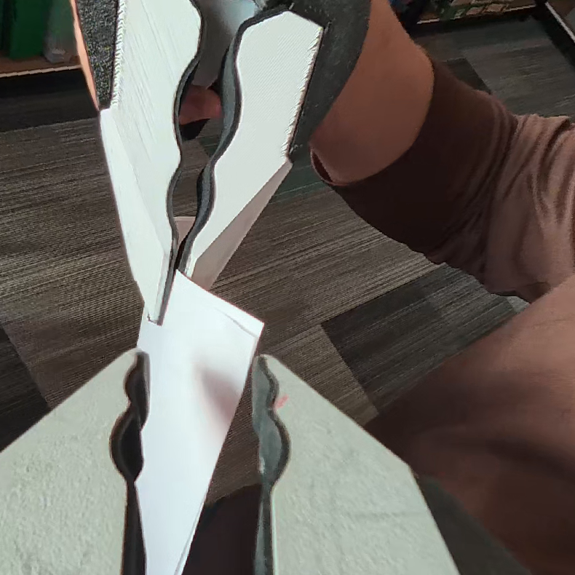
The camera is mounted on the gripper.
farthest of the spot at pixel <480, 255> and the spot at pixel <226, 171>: The spot at pixel <480, 255>.
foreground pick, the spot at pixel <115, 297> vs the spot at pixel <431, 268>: The spot at pixel <115, 297>.
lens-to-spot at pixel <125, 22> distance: 19 centimeters.
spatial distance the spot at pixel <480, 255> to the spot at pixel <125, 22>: 36 centimeters.
